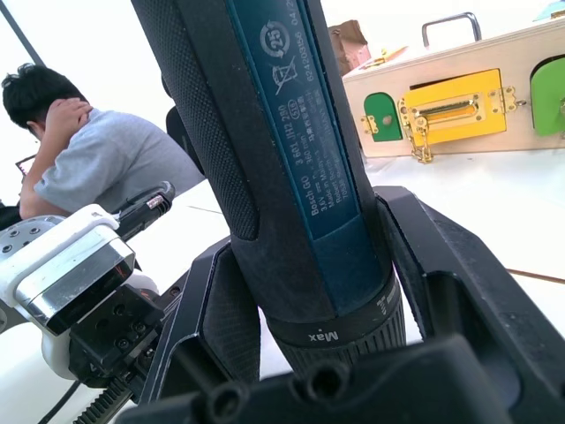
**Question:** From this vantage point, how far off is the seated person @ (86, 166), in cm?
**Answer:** 83.6 cm

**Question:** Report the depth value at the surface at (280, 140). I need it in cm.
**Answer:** 6.2 cm

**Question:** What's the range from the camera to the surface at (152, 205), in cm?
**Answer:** 16.7 cm

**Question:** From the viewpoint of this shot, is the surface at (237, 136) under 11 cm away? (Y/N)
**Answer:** Y

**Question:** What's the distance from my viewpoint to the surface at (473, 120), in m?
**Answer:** 0.360 m

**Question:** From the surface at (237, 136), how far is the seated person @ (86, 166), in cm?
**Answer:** 91.0 cm

